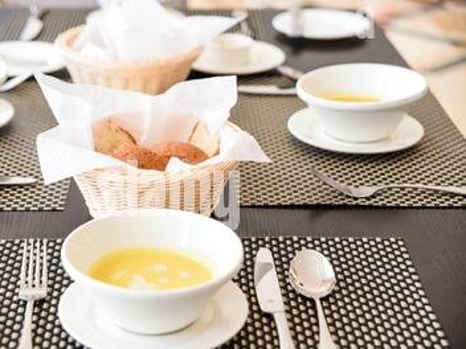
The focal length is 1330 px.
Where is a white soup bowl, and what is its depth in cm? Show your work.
Location: (152, 235)
Edges: (65, 267), (241, 262)
Span in the image = √((241 - 65)² + (267 - 262)²) = 176 px
True span ≈ 16.5 cm
Distance = focal length · true span / span in the image = 1330 · 16.5 / 176 = 124.7 cm
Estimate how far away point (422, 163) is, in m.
1.613
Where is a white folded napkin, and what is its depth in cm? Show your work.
Location: (139, 122)
Edges: (39, 135), (250, 135)
Span in the image = 250 - 39 = 211 px
True span ≈ 23.9 cm
Distance = focal length · true span / span in the image = 1330 · 23.9 / 211 = 150.6 cm
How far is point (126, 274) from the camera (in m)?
1.234
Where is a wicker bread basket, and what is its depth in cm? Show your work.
Location: (155, 188)
Edges: (82, 193), (227, 181)
Span in the image = √((227 - 82)² + (193 - 181)²) = 145 px
True span ≈ 15.0 cm
Distance = focal length · true span / span in the image = 1330 · 15.0 / 145 = 137.6 cm
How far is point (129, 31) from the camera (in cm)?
174.1
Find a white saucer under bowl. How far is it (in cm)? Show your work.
Location: (152, 344)
Edges: (65, 328), (241, 327)
Span in the image = √((241 - 65)² + (328 - 327)²) = 176 px
True span ≈ 16.0 cm
Distance = focal length · true span / span in the image = 1330 · 16.0 / 176 = 120.9 cm
